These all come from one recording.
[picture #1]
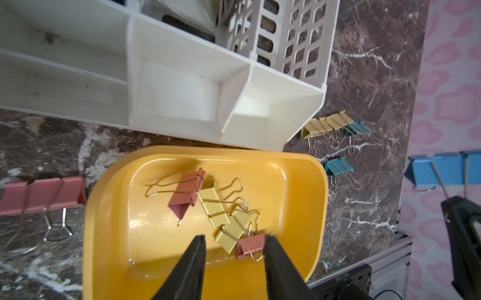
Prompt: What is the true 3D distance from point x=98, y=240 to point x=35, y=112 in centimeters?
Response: 9.6

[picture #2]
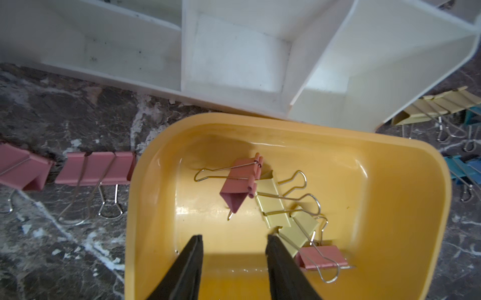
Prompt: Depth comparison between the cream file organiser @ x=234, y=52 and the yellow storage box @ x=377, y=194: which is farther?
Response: yellow storage box

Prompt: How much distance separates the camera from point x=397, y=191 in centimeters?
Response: 16.3

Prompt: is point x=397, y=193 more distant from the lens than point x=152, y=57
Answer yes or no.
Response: yes

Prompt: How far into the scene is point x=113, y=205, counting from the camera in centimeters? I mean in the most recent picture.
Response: 15.6

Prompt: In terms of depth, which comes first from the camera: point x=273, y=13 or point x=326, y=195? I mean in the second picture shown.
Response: point x=273, y=13

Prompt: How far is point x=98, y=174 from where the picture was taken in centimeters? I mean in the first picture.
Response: 16.9

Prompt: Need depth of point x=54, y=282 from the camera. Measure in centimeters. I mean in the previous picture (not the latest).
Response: 16.3

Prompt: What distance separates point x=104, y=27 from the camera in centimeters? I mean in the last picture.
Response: 10.9

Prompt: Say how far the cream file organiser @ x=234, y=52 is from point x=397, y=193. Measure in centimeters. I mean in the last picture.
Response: 19.6

